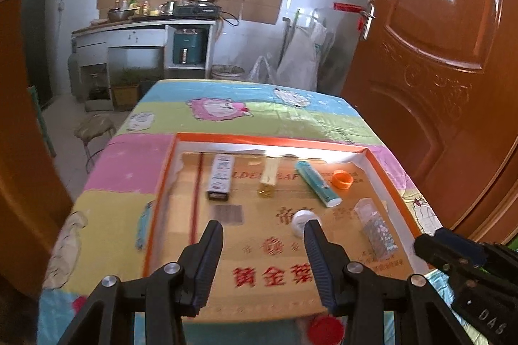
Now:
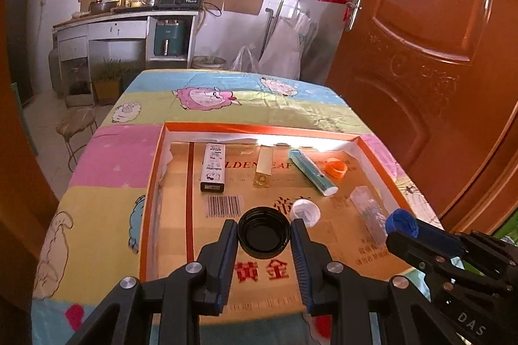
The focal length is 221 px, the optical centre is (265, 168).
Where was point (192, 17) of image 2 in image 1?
[210, 26]
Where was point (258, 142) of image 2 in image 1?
[266, 153]
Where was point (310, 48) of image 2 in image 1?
[327, 58]
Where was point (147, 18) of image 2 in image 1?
[165, 26]
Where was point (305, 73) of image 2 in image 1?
[322, 83]
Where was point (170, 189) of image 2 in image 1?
[178, 196]
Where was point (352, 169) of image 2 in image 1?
[359, 181]
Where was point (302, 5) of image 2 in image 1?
[319, 14]
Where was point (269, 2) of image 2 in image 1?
[286, 11]
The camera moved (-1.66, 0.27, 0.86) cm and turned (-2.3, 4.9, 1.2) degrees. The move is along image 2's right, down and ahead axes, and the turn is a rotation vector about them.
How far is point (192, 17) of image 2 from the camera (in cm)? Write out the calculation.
Match in image 1: (210, 26)
Lens distortion: too large to triangulate
Estimated depth: about 119.5 cm
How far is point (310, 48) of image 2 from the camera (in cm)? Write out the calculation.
Match in image 1: (327, 58)
Lens distortion: too large to triangulate
Estimated depth: about 144.0 cm
